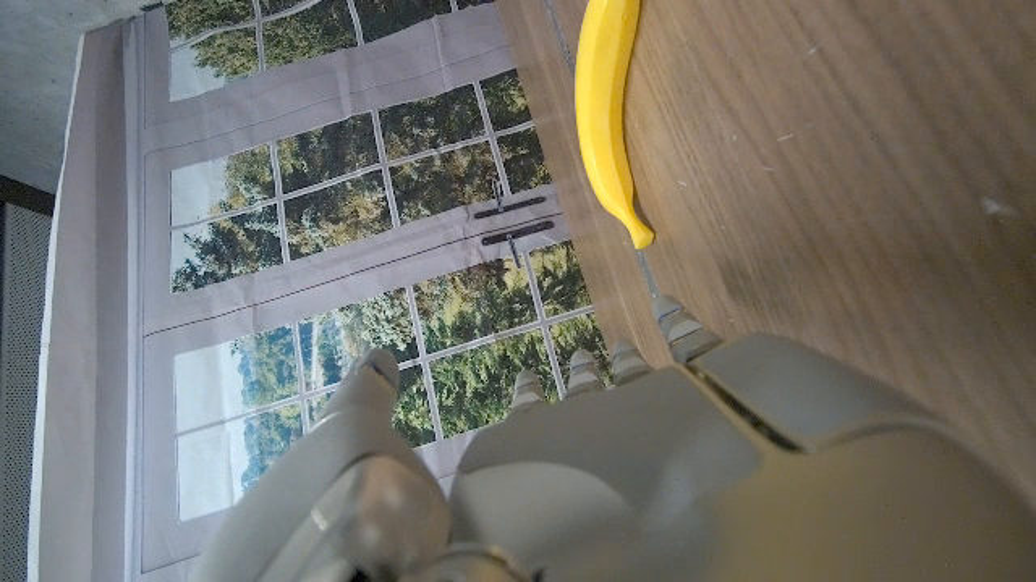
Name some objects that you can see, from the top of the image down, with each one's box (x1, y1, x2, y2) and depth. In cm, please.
yellow banana: [575, 0, 654, 249], 21.6 cm
window print curtain: [57, 0, 610, 580], 64.9 cm

